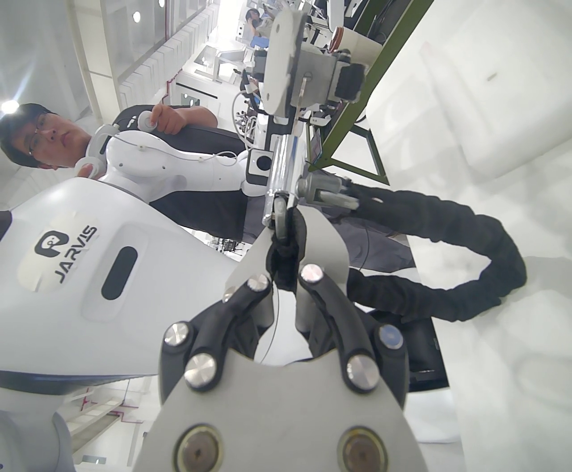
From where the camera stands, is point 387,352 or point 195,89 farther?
point 195,89

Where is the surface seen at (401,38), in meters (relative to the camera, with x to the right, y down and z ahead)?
(0.294, -0.476, 0.506)

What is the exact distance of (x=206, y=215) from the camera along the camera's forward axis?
0.76 metres

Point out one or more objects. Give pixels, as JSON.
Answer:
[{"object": "thin metal key", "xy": [300, 100]}]

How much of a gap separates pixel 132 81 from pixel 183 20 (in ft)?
8.34

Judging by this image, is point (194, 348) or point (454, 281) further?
point (454, 281)

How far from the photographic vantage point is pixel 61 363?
0.702 ft

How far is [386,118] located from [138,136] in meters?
0.51

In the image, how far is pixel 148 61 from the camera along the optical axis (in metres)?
4.53

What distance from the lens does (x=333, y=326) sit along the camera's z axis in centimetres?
6.9

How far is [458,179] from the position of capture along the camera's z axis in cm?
28.1

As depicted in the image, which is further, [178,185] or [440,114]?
[178,185]

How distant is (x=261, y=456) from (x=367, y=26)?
105.1 cm

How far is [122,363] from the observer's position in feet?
0.84

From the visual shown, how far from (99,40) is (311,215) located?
17.707ft

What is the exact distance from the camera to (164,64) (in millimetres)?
4889

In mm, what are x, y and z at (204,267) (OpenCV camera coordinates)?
(-138, 68, 363)

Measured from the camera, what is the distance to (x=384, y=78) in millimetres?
491
